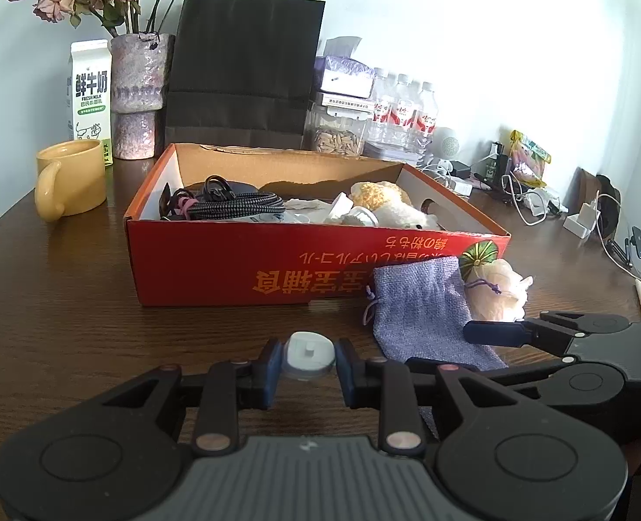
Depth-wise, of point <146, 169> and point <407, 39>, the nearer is point <146, 169>.
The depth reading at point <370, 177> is 0.46 metres.
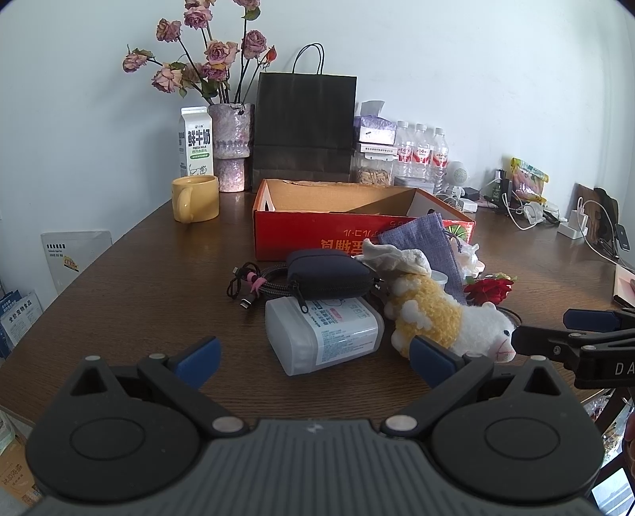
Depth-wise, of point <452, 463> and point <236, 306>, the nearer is point <452, 463>.
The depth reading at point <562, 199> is 0.95 metres.
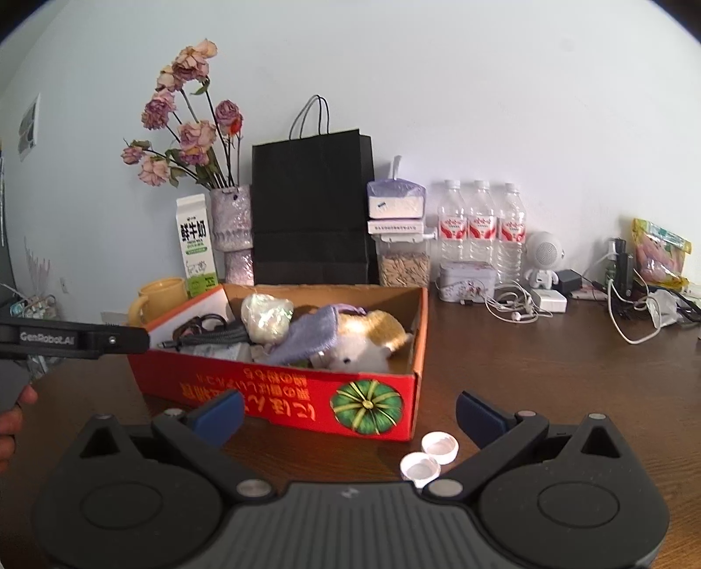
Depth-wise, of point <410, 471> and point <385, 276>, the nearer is point <410, 471>.
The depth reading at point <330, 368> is 0.32 metres.
